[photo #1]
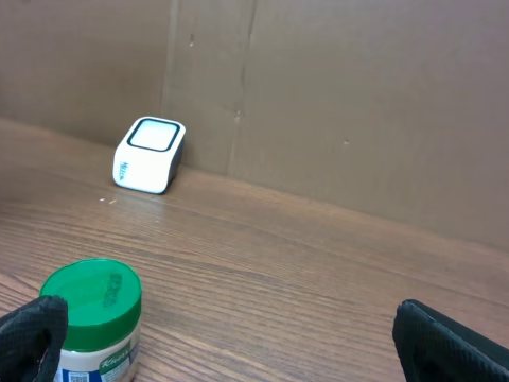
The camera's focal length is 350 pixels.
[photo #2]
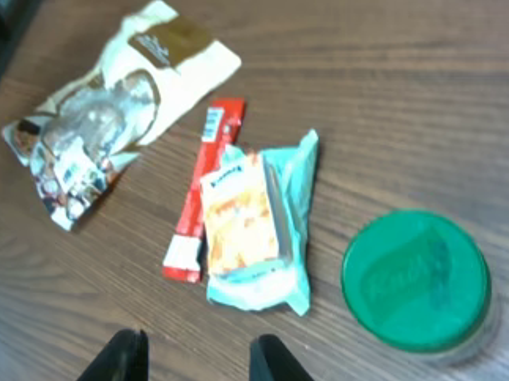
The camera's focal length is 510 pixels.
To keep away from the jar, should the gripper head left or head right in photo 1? right
